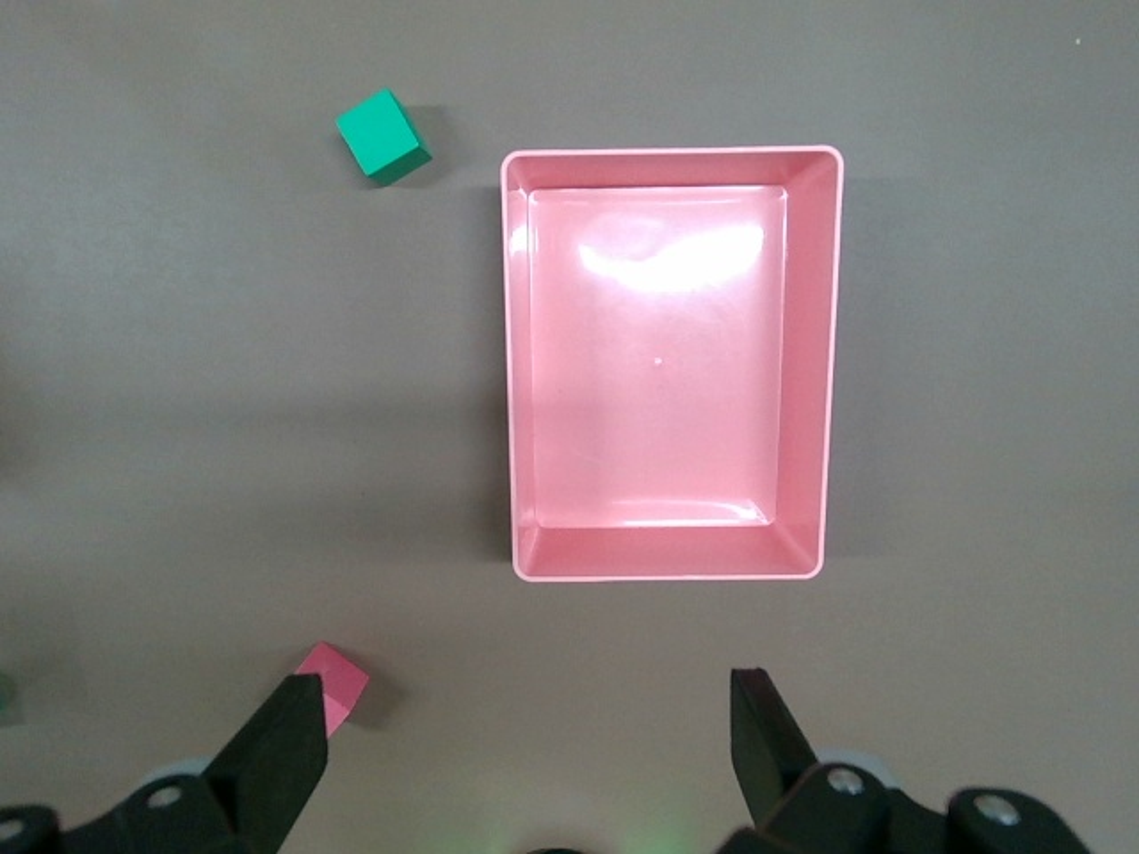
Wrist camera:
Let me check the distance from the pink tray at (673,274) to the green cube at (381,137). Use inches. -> 10.2 in
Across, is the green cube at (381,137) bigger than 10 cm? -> no
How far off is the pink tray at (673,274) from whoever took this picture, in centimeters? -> 58.8 cm
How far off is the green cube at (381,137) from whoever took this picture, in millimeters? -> 528 mm
